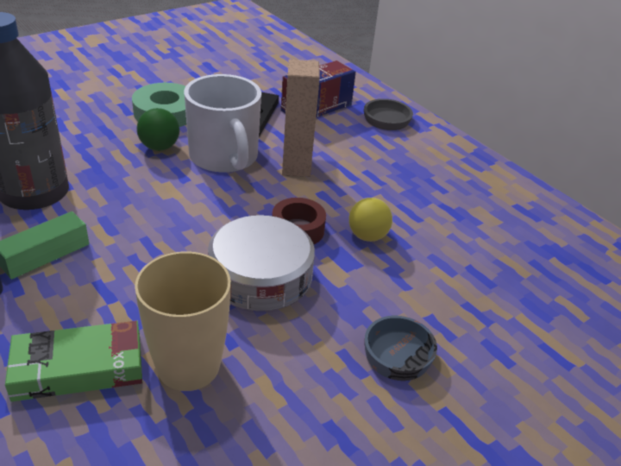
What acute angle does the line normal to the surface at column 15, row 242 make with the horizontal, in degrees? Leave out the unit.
90
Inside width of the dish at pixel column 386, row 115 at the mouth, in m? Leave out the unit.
0.050
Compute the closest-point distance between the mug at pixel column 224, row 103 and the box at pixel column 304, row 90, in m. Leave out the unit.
0.025
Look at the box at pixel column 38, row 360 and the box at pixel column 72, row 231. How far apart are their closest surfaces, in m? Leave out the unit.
0.078
